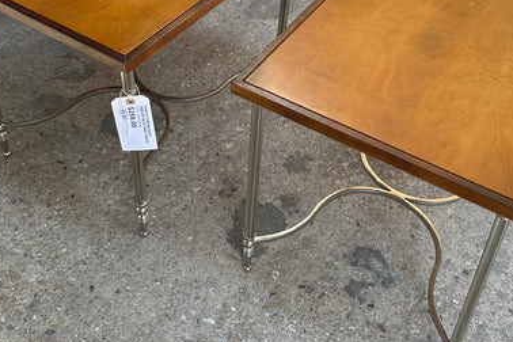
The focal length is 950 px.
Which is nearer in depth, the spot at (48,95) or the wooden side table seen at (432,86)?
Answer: The wooden side table seen at (432,86)
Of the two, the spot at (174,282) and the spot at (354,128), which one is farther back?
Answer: The spot at (174,282)
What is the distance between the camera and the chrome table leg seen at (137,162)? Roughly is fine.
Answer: 1.9m
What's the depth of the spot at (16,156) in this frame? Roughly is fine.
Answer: 2.1m
